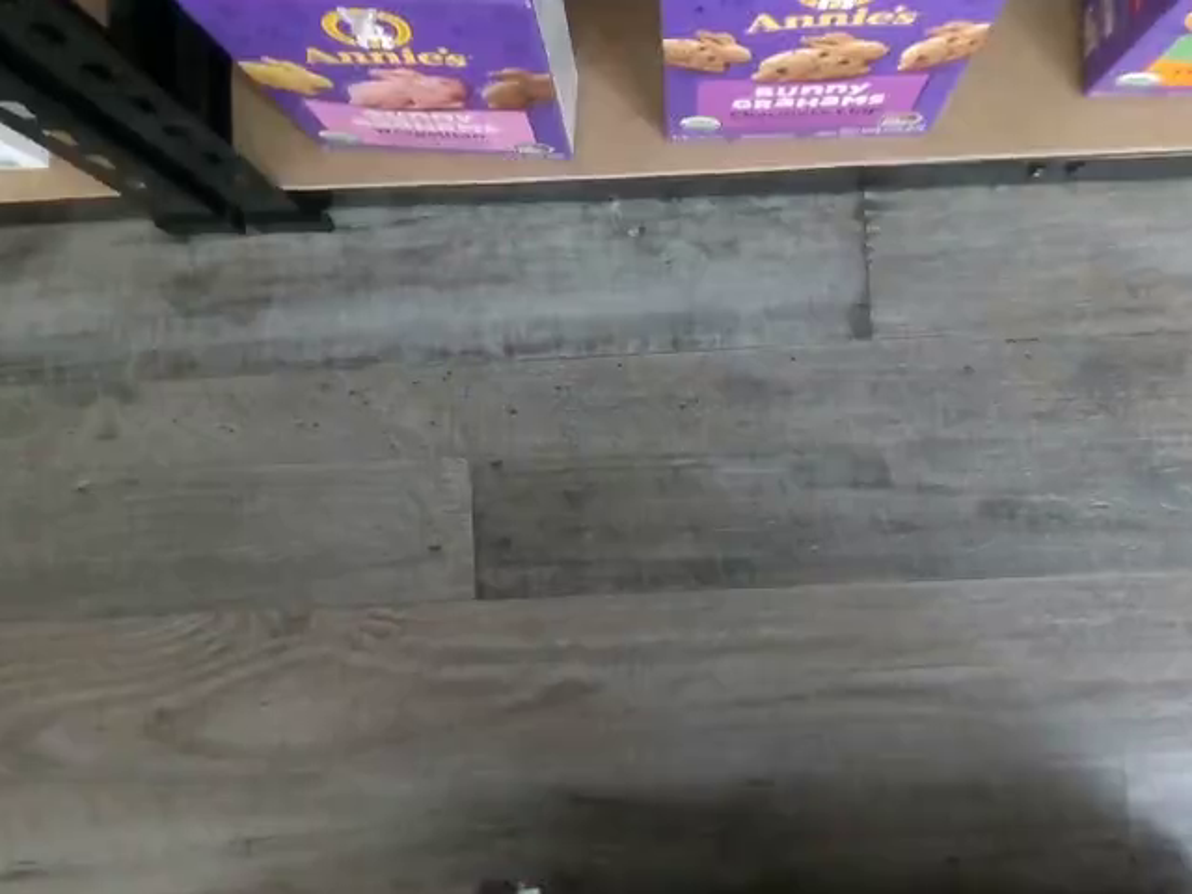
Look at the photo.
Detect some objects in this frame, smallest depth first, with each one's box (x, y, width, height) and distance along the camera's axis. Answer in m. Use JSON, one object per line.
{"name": "purple cracker box", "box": [181, 0, 396, 158], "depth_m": 0.485}
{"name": "black metal shelf", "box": [0, 0, 330, 235], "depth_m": 0.489}
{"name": "purple cracker box", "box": [661, 0, 343, 140], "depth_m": 0.504}

